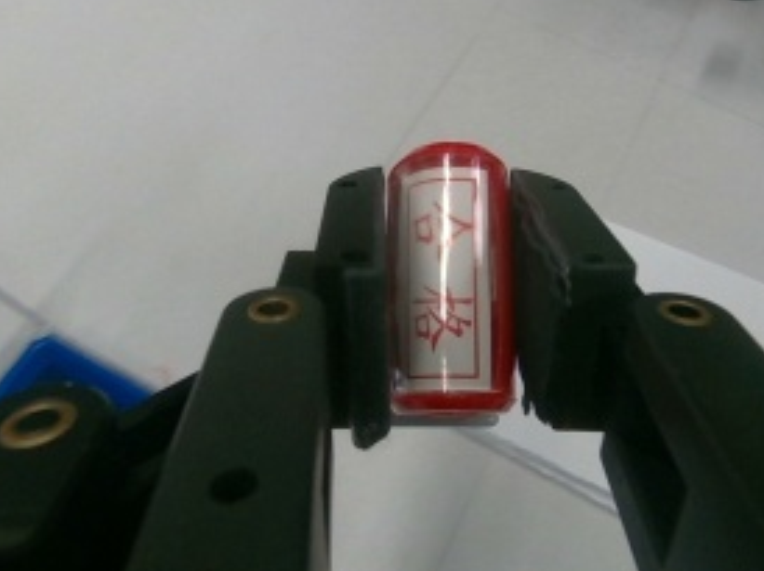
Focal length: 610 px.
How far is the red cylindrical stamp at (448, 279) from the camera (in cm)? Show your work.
Real span ≈ 4.7 cm
Opposite edges: (443, 143), (454, 413)
Apparent span = √((454 - 443)² + (413 - 143)²) = 270 px
Distance = focal length × real span / apparent span = 610 × 4.7 / 270 = 10.6 cm
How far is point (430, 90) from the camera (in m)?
0.286
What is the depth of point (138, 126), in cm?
26.3
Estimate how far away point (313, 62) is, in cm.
28.8
